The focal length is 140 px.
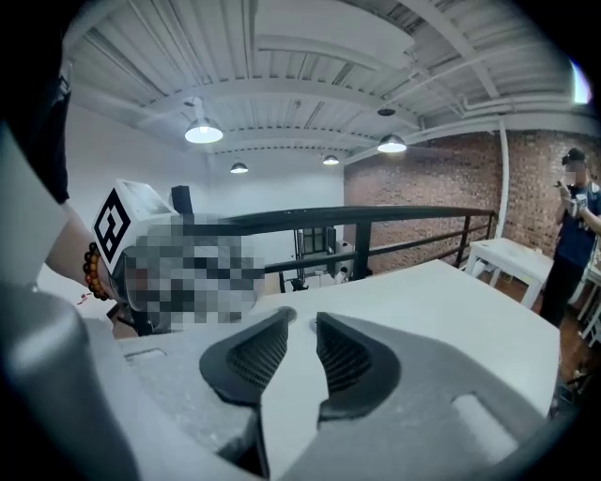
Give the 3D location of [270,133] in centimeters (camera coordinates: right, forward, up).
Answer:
(-75.2, 300.1, 264.9)

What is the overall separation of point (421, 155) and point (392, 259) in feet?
9.725

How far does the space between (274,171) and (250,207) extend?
4.722ft

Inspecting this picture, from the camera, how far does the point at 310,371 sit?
0.178m

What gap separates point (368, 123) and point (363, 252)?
3859mm

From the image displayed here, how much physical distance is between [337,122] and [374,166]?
76.68 inches

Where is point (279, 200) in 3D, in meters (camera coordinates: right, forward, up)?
(-0.757, 4.768, 1.388)

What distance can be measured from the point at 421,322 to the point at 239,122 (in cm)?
390.0

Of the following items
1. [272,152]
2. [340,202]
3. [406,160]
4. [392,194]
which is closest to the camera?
[406,160]

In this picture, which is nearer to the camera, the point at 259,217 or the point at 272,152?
the point at 259,217

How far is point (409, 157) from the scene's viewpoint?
9.113ft

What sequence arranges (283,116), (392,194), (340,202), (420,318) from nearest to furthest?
(420,318), (283,116), (392,194), (340,202)

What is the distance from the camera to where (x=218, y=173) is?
384.2 centimetres

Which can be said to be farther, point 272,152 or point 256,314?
point 272,152

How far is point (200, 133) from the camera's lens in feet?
4.038

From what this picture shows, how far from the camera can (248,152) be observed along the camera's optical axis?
12.903ft

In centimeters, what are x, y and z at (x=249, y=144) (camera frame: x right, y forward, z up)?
(-149.8, 351.1, 278.6)

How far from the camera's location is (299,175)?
473.7cm

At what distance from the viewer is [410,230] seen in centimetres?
321.4

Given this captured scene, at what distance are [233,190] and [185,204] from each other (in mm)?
3431

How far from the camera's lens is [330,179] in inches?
204.97

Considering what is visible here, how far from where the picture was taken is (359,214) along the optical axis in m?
0.562

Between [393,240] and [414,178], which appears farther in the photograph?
[393,240]
